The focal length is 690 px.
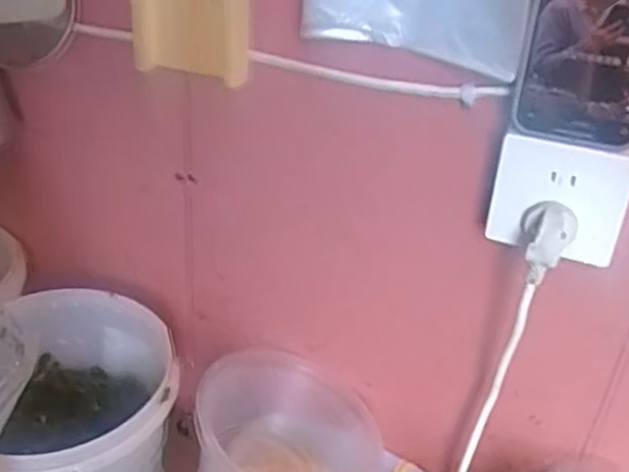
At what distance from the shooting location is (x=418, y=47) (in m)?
0.496

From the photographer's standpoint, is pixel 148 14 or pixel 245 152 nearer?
pixel 148 14

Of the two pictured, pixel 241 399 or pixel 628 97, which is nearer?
pixel 628 97

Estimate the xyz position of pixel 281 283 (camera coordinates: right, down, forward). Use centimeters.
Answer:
(-3.5, 4.8, 71.1)

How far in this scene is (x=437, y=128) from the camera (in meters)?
0.535

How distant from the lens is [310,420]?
71.3 centimetres

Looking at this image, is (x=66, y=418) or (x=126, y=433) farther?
(x=66, y=418)

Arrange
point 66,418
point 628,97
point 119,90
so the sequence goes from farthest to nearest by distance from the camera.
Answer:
point 66,418 → point 119,90 → point 628,97

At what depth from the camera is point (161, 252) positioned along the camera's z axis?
0.724 m

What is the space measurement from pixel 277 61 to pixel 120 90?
5.95 inches

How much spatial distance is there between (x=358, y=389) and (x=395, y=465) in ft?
0.272

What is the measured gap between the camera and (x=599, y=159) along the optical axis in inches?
18.43

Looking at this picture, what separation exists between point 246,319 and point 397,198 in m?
0.228

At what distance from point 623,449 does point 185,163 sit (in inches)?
17.96

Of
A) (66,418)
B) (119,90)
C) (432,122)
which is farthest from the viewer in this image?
(66,418)

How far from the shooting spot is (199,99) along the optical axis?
1.919 ft

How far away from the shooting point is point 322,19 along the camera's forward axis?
488 mm

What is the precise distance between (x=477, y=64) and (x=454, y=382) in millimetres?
315

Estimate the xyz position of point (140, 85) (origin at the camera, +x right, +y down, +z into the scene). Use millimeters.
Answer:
(-151, -130, 589)

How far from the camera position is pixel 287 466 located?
70.4 cm

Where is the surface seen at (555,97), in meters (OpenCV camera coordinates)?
(0.159, -0.092, 0.461)

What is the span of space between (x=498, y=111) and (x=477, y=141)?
0.107 ft

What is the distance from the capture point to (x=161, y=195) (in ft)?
2.230
